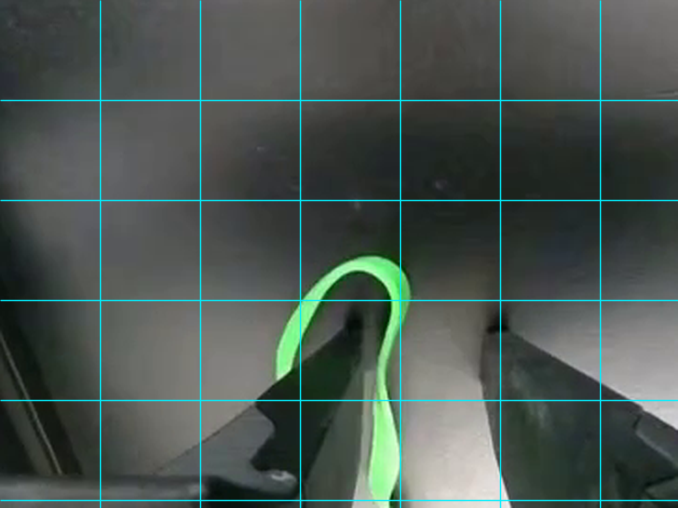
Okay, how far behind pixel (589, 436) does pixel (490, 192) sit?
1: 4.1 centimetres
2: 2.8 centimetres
2
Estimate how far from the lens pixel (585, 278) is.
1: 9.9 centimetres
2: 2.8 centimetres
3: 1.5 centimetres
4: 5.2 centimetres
1
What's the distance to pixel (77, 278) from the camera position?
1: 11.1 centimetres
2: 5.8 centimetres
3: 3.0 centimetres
1
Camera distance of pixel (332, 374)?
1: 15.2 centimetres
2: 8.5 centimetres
2
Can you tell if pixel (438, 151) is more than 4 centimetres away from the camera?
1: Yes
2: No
1
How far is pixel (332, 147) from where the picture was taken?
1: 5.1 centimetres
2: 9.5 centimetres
2
